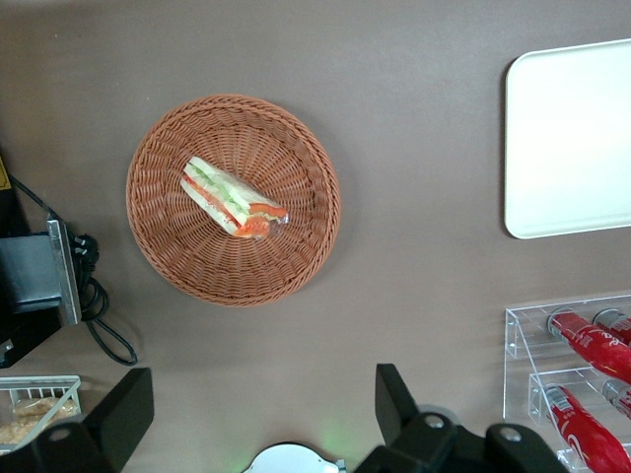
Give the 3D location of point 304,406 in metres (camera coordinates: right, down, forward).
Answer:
(-0.025, 0.294, 0.680)

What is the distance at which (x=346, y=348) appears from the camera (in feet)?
2.127

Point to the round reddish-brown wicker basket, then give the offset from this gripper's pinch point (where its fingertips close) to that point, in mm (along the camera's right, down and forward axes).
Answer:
(295,260), offset (-22, -24, 410)

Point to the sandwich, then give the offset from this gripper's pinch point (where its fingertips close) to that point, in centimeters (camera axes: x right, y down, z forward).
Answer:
[233, 198], offset (-9.3, -10.5, 30.8)

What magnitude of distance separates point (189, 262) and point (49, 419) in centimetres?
34.1

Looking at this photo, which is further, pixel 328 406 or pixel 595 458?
pixel 328 406

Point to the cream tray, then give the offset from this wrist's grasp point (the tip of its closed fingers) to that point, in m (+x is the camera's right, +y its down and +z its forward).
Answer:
[567, 137], offset (0.375, -0.204, 0.389)

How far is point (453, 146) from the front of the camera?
55.7cm

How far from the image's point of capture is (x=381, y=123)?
1.795ft

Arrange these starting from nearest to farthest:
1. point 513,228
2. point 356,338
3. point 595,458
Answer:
point 595,458 < point 513,228 < point 356,338

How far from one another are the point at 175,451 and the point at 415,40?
79.5 cm

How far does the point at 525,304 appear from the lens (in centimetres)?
62.9

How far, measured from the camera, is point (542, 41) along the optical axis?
1.703 feet

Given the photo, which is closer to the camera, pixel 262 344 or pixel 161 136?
pixel 161 136

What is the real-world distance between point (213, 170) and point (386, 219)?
26.4 centimetres

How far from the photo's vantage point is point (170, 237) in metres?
0.569

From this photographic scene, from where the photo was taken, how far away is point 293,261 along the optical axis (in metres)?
0.574

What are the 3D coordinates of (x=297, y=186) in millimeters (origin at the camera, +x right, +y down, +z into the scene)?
(-31, -81, 563)

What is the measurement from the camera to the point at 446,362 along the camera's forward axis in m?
0.658

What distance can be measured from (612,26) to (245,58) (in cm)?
49.8
